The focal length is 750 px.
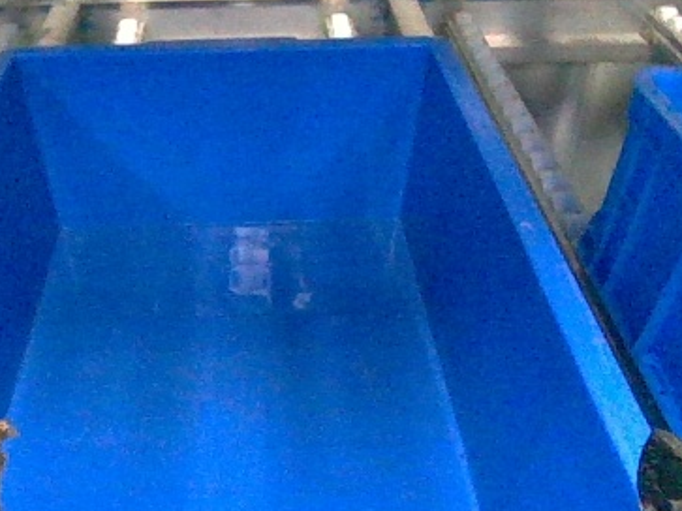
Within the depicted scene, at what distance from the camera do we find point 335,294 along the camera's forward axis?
2.070ft

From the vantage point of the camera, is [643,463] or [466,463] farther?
[466,463]

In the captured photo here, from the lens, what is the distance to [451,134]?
566 millimetres

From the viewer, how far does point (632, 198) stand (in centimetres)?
57.0

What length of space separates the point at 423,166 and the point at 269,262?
0.509 ft

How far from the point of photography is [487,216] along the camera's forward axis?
1.616 ft

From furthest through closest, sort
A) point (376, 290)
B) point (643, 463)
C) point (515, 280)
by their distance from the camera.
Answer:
point (376, 290), point (515, 280), point (643, 463)

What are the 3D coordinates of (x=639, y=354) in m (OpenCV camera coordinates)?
(0.203, 0.068, 0.534)

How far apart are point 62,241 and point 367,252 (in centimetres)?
28.1

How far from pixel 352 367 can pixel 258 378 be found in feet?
0.234

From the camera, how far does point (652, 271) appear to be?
545mm

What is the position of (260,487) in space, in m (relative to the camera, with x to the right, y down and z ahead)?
(-0.053, 0.151, 0.478)

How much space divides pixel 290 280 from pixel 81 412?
20.9 cm

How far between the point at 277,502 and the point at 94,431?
5.48 inches

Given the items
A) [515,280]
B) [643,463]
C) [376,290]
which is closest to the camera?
[643,463]

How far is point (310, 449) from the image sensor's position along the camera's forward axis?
1.651 ft

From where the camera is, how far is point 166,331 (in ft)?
1.927

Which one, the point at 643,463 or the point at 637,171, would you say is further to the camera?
the point at 637,171

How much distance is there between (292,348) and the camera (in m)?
0.580

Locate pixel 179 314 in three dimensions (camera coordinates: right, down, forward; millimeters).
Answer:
(-133, 49, 602)

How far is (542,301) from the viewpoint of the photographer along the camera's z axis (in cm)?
40.0

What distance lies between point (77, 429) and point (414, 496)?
23.3cm
